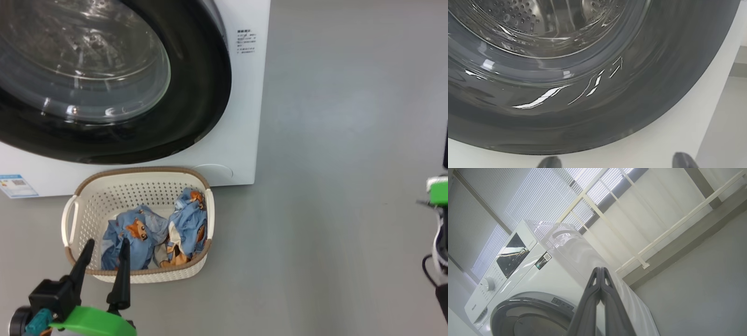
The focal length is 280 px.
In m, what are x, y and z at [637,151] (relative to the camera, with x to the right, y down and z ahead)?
(0.073, 0.120, 0.486)

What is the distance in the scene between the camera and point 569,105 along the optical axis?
1.290 ft

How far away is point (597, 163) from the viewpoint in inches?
19.40

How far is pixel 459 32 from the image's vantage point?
1.365 feet

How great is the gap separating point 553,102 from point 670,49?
6.74 inches

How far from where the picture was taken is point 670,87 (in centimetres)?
37.0

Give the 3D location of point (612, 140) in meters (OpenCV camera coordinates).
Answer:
(0.024, 0.083, 0.406)

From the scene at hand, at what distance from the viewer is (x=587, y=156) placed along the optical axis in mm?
482

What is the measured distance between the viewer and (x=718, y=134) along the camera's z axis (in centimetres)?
89.3

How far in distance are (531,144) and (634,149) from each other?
17.9 centimetres

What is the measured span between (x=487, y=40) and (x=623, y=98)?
0.209m

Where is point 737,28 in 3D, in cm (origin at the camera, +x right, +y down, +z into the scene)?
(20.0, -7.8, 39.5)

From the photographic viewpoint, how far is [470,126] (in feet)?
1.292

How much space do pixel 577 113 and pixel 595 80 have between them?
0.173 ft

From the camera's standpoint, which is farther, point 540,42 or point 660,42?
point 540,42

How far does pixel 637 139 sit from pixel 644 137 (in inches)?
0.53

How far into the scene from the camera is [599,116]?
0.391 m

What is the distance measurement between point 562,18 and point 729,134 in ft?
2.103

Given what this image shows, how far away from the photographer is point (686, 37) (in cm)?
34.6
